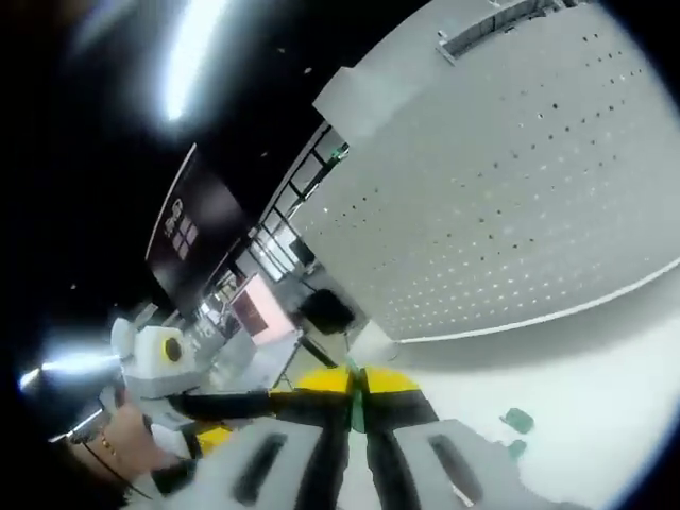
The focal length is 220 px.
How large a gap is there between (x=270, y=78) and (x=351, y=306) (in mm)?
2821

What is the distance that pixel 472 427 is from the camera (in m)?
0.211

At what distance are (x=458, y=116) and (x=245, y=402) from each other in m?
0.361

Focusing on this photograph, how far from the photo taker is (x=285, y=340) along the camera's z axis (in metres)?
0.705

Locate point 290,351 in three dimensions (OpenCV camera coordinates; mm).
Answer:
(-192, 273, 620)

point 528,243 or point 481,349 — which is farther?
point 481,349

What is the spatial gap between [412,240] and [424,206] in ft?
0.193

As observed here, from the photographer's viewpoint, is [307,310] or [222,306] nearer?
[307,310]

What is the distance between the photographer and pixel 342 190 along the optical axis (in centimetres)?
32.9

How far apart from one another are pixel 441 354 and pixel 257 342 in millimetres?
730

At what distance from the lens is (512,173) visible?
0.188m

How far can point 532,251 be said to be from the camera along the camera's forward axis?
220 millimetres

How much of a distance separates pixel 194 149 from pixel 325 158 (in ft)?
12.230

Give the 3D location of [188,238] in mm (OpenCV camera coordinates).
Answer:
(-532, -71, 576)

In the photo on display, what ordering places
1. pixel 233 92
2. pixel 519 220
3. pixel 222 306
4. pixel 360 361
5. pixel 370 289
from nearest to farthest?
1. pixel 519 220
2. pixel 370 289
3. pixel 360 361
4. pixel 233 92
5. pixel 222 306

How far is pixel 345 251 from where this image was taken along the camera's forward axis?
1.338 feet

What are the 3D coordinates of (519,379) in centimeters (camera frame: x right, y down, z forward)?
(23.1, 16.8, 21.9)

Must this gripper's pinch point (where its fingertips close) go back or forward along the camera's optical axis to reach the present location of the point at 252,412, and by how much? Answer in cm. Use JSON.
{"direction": "forward", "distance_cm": 3.7}

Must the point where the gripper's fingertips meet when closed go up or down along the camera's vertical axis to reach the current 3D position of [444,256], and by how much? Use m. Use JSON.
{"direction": "up", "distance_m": 0.061}

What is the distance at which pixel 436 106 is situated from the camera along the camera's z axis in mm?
190

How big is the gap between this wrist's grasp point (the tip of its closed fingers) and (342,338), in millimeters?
2612

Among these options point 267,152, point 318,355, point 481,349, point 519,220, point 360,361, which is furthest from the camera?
point 267,152

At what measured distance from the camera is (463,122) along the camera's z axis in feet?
0.609

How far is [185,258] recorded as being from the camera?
0.607 meters

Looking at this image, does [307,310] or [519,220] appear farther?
[307,310]

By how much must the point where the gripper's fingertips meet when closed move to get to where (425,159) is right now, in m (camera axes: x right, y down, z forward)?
(0.072, -0.174, 0.110)

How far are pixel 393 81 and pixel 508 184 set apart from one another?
104.41 inches
